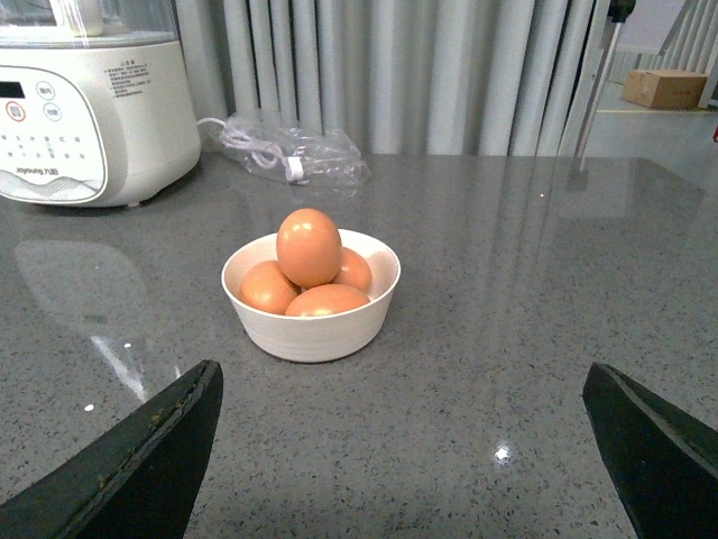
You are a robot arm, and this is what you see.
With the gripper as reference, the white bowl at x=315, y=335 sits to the left.
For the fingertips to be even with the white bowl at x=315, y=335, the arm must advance 13.1 centimeters.
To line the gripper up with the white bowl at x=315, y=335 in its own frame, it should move 3.4 centimeters left and 9.0 centimeters down.
